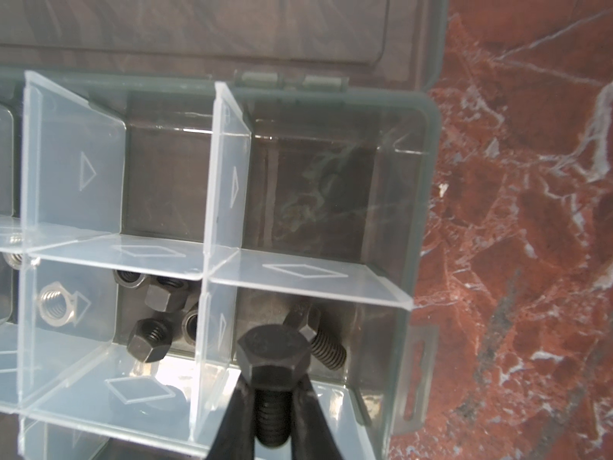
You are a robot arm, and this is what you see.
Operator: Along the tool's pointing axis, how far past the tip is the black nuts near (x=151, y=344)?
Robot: Approximately 4 cm.
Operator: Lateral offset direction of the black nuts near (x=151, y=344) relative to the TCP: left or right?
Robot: Should be left.
